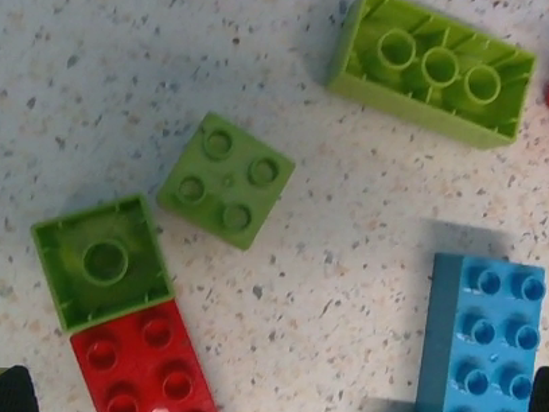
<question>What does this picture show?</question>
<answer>It shows green, red and blue plastic toy bricks lying on a pale speckled surface.</answer>
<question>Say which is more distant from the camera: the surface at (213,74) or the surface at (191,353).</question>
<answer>It would be the surface at (213,74).</answer>
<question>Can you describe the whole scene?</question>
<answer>Several plastic toy bricks are spread out on a pale, speckled surface. Three are green, two of them upside down, while a red one and a blue one lie nearer the bottom with their studs facing up. Dark shapes, probably the gripper's fingertips, show at the lower left and right edges.</answer>
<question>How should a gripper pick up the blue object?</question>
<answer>Grip it firmly across its two long, flat sides and lift it straight up.</answer>
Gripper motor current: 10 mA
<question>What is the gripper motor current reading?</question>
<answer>The gripper motor current is 10 mA.</answer>
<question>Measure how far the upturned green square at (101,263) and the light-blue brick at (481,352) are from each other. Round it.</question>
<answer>roughly 0.12 m</answer>
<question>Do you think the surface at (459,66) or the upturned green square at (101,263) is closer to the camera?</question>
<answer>That's the upturned green square at (101,263).</answer>
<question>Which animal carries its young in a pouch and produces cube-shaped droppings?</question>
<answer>The wombat does.</answer>
